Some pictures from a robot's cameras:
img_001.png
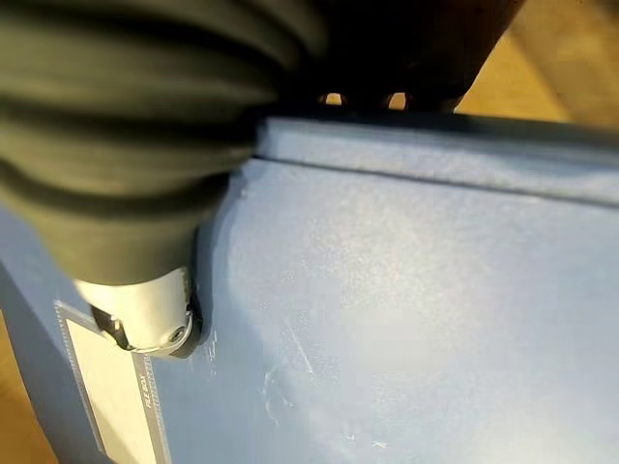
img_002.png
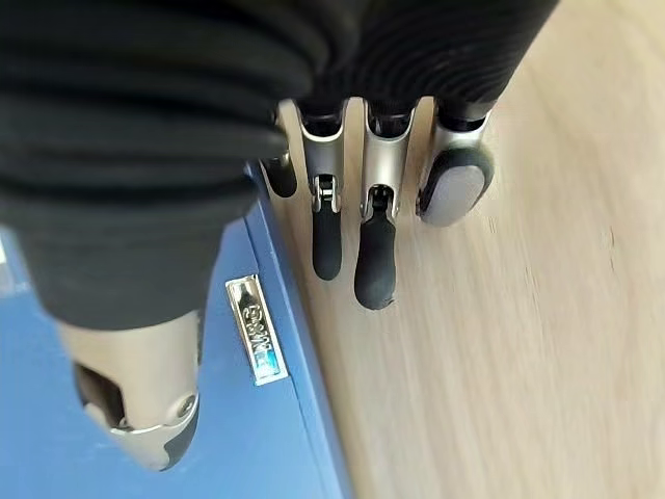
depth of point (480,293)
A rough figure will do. 146 mm
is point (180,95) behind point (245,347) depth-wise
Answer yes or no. no
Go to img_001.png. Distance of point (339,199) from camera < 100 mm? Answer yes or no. yes
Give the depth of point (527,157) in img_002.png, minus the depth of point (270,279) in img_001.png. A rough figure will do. 55 mm
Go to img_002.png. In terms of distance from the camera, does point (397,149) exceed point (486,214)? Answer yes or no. no
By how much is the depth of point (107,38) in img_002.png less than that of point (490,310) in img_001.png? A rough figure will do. 22 mm
